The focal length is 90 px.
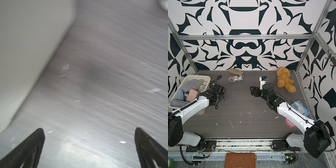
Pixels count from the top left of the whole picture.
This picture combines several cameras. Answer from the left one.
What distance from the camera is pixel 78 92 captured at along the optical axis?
182mm

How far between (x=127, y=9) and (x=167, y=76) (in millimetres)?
157

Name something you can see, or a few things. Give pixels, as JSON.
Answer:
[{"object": "box wall", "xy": [0, 58]}]

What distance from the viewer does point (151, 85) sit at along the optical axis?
7.38 inches

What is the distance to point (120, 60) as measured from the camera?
0.188 metres

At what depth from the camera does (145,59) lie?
0.622ft

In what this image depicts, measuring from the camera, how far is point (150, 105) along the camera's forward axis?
18.5 cm

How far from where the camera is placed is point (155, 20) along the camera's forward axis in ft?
0.639

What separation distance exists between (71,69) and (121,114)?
5.05 inches

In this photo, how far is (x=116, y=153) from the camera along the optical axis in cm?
17.9

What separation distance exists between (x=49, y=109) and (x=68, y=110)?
3.5 centimetres

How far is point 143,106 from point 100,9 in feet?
0.675

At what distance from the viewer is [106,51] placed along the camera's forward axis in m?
0.188

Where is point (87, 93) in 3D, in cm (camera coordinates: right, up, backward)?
(0.7, -1.7, -18.2)

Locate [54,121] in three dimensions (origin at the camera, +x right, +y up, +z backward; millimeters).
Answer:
(-54, -65, -178)
